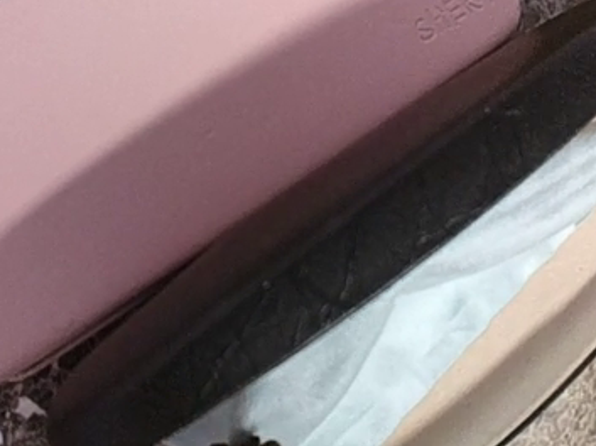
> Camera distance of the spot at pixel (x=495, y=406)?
roughly 0.14m
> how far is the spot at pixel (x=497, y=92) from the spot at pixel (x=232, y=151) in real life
roughly 0.05m
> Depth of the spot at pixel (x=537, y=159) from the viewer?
roughly 0.08m
